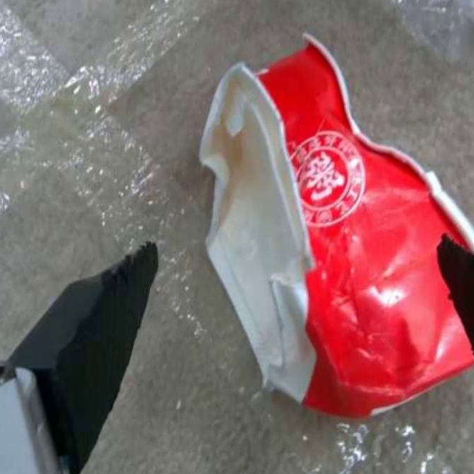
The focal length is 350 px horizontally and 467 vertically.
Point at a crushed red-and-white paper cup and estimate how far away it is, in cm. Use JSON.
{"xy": [349, 269], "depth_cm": 14.0}
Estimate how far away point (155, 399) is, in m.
0.165
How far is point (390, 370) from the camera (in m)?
0.124
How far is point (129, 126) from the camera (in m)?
0.222
